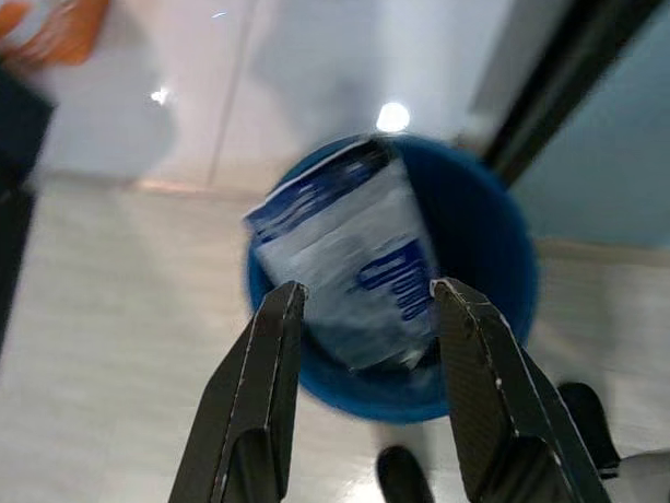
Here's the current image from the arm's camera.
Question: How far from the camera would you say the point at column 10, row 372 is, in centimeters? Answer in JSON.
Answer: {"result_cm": 74.3}

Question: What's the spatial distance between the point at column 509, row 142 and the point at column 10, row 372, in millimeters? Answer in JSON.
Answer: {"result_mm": 836}

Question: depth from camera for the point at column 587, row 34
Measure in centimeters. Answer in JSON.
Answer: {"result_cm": 26.8}

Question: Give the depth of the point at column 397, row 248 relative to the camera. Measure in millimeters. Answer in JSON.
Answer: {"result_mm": 514}

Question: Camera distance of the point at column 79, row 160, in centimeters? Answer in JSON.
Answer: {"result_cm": 82.6}

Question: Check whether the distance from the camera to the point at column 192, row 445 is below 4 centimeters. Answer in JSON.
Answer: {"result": false}

